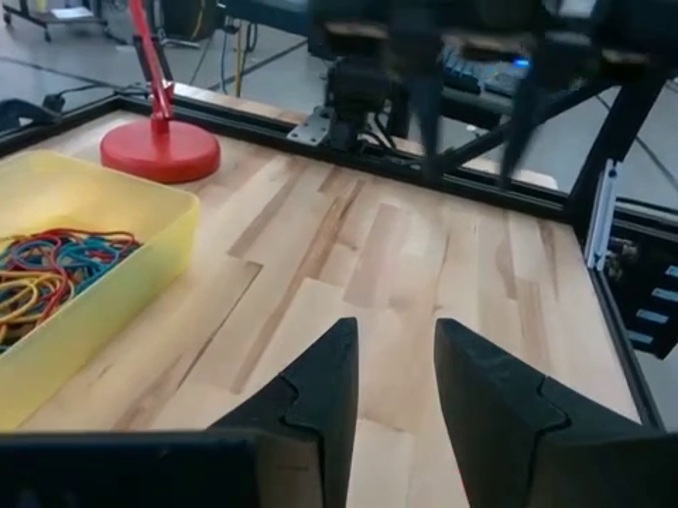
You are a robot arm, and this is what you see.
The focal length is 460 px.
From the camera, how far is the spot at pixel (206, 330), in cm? approximately 38.6 cm
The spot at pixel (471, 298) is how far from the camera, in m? approximately 0.477 m
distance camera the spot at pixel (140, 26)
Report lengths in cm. approximately 57.8 cm
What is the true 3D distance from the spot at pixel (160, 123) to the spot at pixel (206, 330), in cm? approximately 34.8 cm
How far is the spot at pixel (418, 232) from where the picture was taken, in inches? approximately 22.6 in
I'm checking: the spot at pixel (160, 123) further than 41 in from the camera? nope
